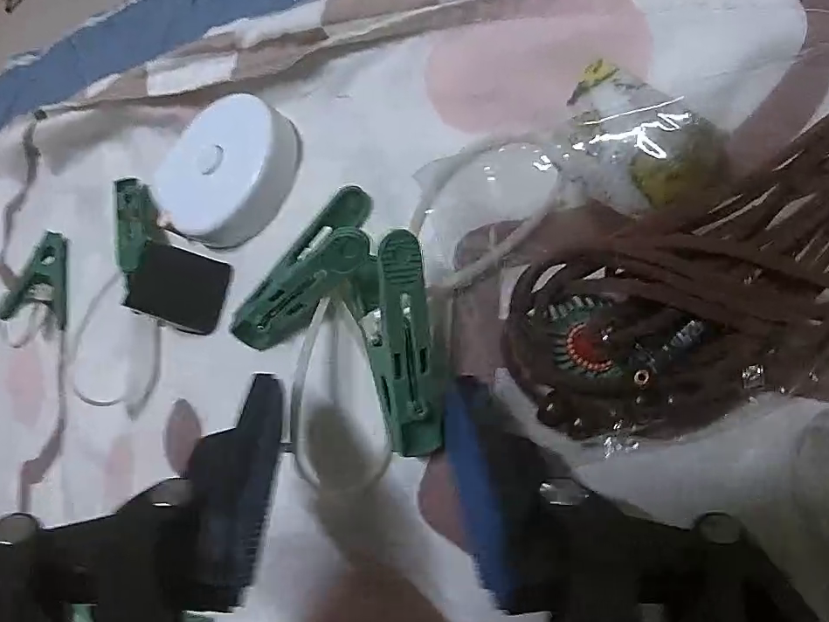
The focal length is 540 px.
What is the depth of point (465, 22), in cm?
13.9
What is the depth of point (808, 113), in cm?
8.2
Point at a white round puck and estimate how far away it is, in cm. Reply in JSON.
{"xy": [227, 169], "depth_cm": 16.4}
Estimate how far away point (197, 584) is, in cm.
6.8
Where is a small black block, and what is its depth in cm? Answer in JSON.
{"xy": [179, 295], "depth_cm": 16.1}
